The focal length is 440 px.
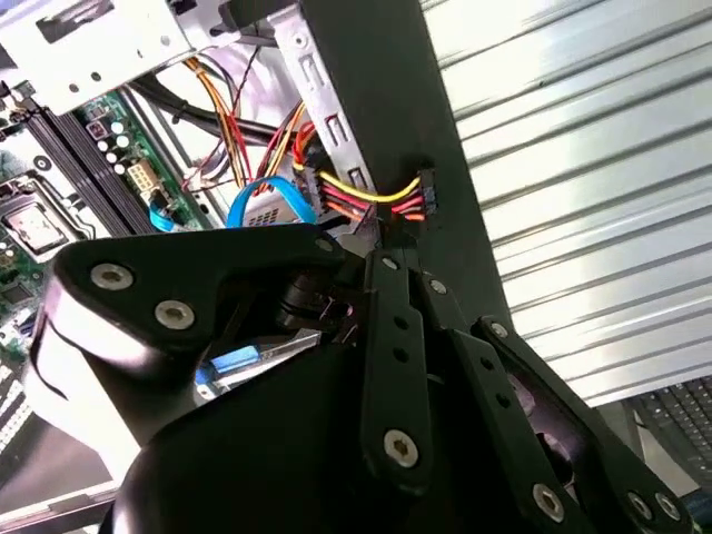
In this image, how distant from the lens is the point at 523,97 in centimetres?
32.6

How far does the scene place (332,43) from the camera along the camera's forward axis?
0.15 meters

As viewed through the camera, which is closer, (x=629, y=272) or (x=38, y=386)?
(x=38, y=386)

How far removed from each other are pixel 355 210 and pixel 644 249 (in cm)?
34.4

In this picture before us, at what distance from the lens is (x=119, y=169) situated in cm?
31.9

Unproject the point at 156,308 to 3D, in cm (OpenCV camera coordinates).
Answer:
(-3.2, 0.7, 7.1)

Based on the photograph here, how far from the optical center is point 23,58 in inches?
6.18

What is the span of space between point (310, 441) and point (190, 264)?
1.59 inches

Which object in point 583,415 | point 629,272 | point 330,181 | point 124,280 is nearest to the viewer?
point 124,280

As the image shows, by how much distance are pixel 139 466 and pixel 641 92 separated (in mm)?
395

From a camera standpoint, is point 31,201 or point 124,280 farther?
point 31,201

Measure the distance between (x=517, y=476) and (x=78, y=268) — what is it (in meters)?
0.08

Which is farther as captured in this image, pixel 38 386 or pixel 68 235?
pixel 68 235

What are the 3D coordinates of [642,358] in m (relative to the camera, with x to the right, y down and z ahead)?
(0.308, 0.100, 0.465)

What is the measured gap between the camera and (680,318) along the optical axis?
1.440ft

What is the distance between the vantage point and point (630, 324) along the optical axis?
442mm

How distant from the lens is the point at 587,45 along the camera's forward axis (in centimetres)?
30.8

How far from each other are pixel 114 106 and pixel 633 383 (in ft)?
1.85

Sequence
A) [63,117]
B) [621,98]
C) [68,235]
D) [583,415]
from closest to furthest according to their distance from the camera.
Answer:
[583,415] → [63,117] → [621,98] → [68,235]

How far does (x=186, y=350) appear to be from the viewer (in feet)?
0.23

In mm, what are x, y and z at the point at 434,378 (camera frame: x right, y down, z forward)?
(18, 25, 97)

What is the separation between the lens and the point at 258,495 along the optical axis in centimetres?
5.7

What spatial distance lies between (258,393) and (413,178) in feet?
0.41
